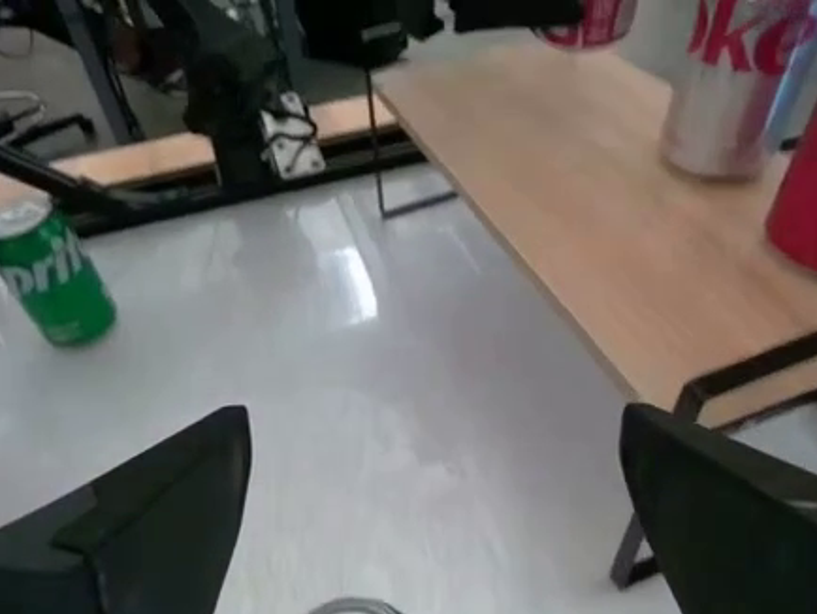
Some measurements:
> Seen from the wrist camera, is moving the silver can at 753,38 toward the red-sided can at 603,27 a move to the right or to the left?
left
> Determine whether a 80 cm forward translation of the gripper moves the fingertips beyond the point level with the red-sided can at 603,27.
yep
